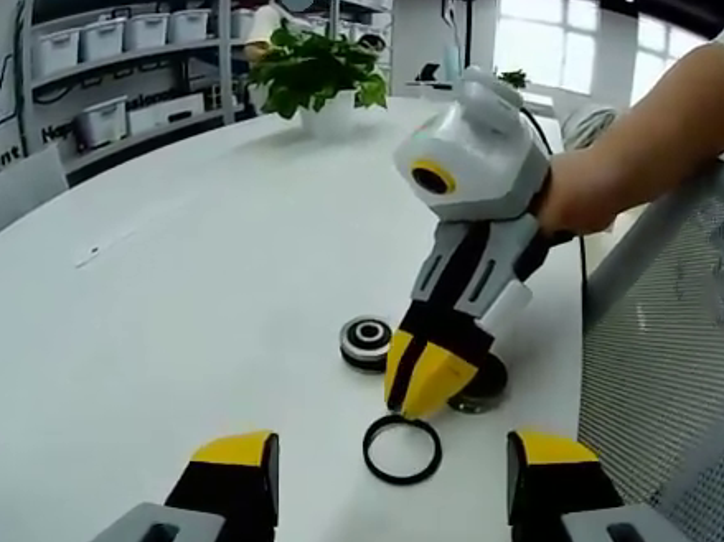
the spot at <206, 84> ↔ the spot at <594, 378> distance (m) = 2.954
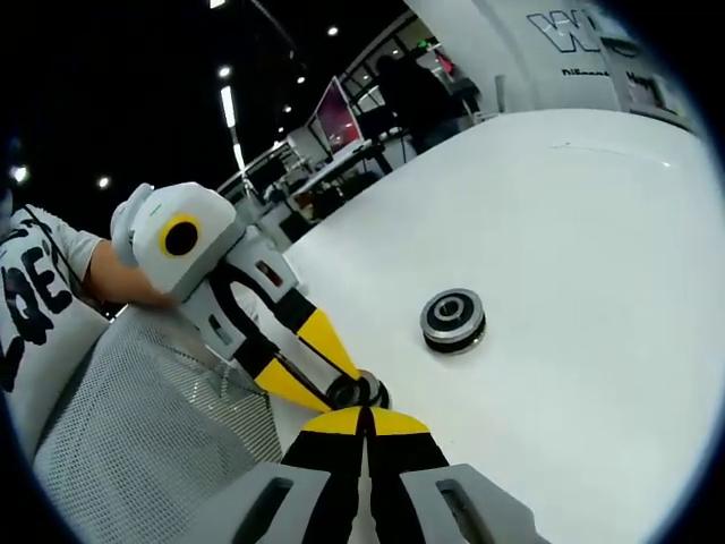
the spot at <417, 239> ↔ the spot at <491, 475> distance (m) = 0.237
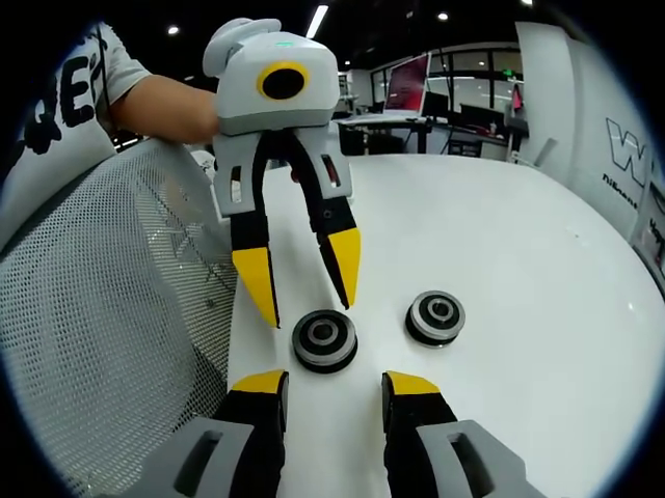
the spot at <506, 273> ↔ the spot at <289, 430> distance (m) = 0.242
